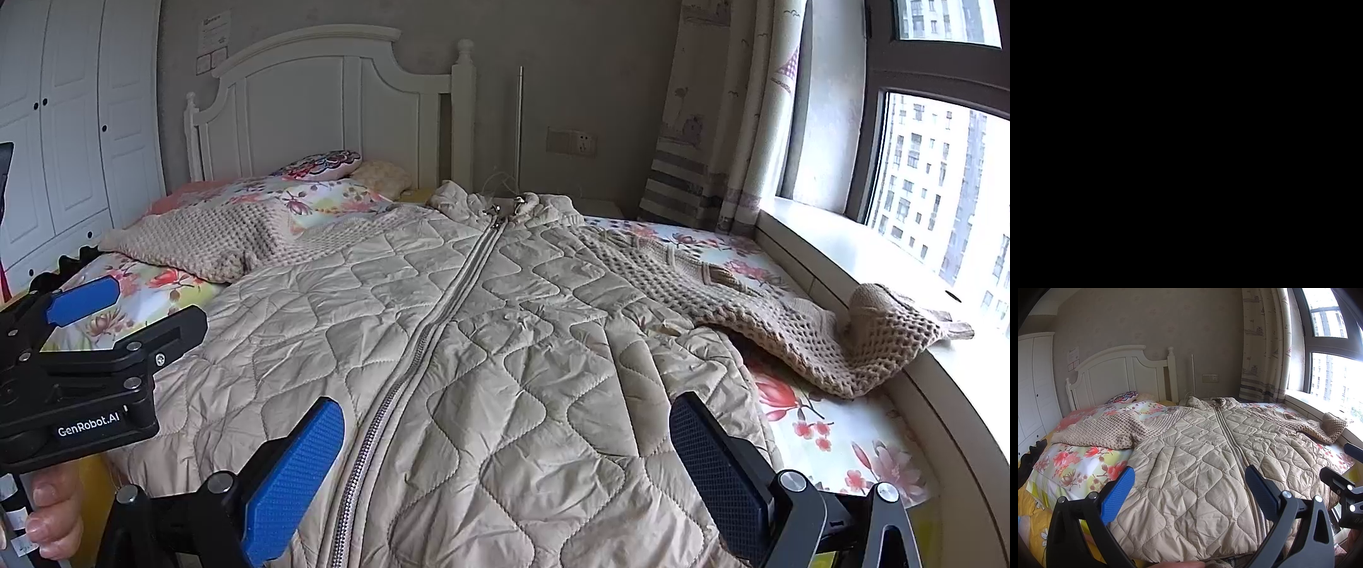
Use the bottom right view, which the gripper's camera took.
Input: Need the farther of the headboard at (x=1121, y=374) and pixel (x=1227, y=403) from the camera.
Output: The headboard at (x=1121, y=374)
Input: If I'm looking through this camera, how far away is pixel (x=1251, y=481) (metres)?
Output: 0.096 m
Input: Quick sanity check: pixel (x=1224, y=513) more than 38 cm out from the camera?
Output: No
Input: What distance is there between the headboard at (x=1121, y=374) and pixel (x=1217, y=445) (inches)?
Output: 52.3 in
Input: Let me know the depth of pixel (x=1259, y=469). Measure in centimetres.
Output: 24.1 cm
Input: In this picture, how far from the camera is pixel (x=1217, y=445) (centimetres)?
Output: 33.3 cm
